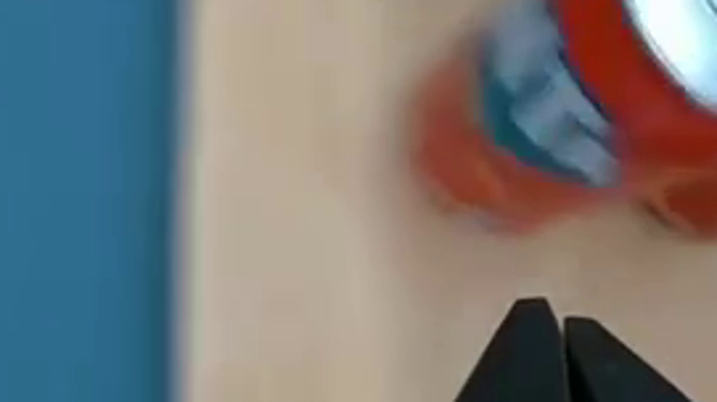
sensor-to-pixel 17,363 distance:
270 mm
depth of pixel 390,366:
252 mm
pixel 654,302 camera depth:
278 mm
